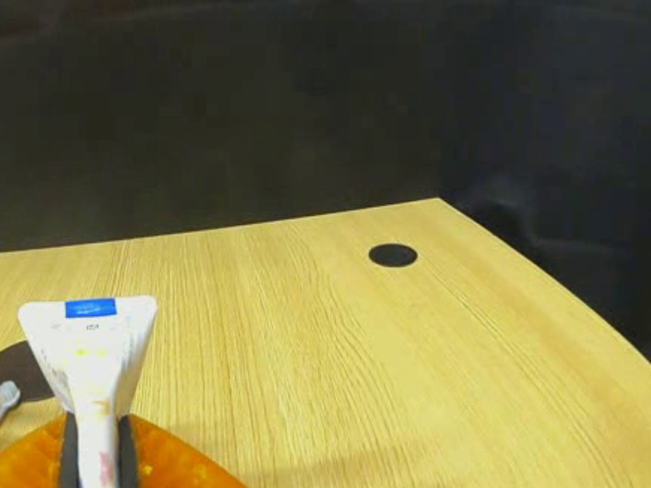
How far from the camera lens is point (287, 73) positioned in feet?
1.53

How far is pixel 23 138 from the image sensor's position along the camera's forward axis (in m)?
0.43

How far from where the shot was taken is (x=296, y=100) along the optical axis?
0.49 metres

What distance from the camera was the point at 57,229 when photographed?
0.50m

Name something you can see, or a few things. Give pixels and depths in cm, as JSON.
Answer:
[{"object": "white toothpaste", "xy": [90, 357], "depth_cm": 12.6}]

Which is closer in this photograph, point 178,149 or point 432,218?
point 178,149

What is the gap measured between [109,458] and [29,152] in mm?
473

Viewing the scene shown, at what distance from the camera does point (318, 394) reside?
30.9cm

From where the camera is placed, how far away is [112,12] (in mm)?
385

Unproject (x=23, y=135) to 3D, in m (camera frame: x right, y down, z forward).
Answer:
(-0.318, -0.137, 0.429)

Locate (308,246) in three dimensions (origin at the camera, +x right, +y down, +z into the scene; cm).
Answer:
(-1.8, 0.3, 51.2)

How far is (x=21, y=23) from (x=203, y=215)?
31.9 cm

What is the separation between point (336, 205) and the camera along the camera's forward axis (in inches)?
22.79

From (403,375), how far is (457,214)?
0.30 m

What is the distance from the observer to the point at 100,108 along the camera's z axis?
439mm

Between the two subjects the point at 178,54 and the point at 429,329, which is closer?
the point at 429,329

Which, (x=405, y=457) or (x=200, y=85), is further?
(x=200, y=85)

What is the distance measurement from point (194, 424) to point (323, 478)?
9.3 cm
